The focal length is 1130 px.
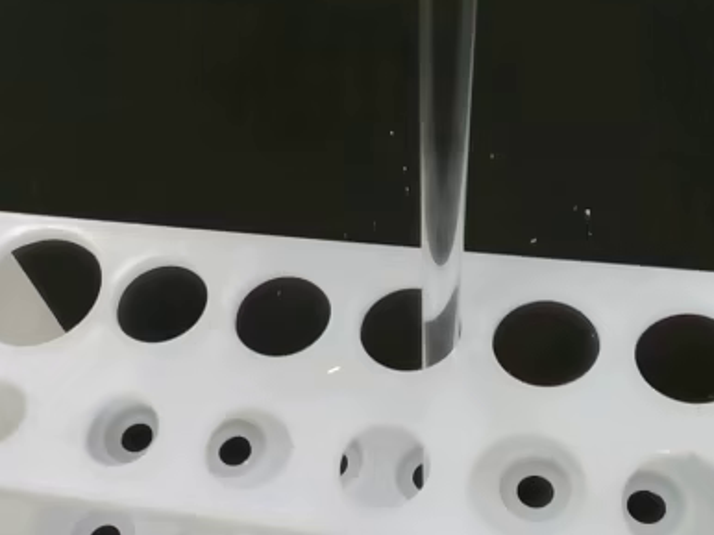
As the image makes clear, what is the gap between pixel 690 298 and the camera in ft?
0.795

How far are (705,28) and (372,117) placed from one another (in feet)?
0.381

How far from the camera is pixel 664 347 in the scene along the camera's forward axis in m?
0.334

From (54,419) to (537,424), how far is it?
0.103m

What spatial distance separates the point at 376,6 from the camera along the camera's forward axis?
0.423m

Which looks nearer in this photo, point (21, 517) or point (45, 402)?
point (45, 402)

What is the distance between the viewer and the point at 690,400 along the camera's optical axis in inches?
12.79

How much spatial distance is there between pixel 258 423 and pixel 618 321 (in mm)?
79

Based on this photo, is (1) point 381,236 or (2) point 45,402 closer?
(2) point 45,402

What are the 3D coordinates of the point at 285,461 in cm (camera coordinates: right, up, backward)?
(-1.5, -4.0, -23.2)

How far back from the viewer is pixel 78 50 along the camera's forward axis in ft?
1.405

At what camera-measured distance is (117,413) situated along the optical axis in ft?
0.817

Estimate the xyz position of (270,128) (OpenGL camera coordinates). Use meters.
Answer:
(-0.030, 0.049, -0.397)

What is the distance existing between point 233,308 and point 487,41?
0.193 meters

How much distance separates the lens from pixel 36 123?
16.17 inches

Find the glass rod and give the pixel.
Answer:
(446, 145)

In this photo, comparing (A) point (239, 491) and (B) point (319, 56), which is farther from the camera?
(B) point (319, 56)

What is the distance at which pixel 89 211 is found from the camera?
38.6 cm
